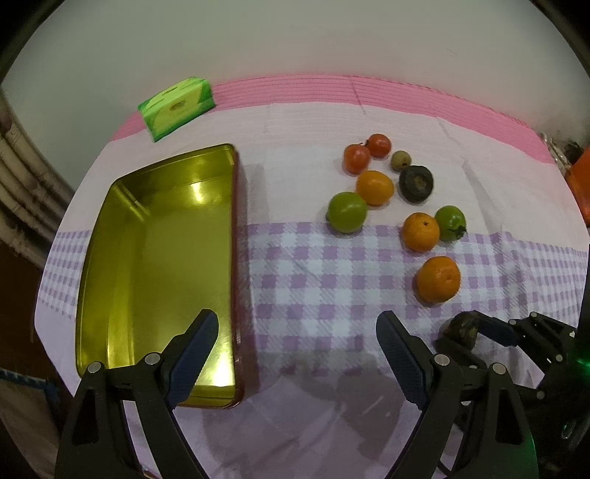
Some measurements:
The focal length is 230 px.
What's the distance from my viewpoint to the spot at pixel (x=247, y=328)?
[a] 12 in [b] 9 in [c] 6 in
c
Tell me if the spot at pixel (x=277, y=418) is beyond 2.3 in from the camera.
[a] Yes [b] No
a
How much distance separates the camera from the big gold tin at (x=159, y=257)?
[a] 3 in [b] 8 in [c] 5 in [d] 2 in
b
the spot at pixel (x=408, y=174) or the spot at pixel (x=229, y=419) nearer to camera
[a] the spot at pixel (x=229, y=419) [b] the spot at pixel (x=408, y=174)
a
Tell me the distance from the viewpoint to the spot at pixel (x=124, y=194).
[a] 6 in [b] 8 in
b
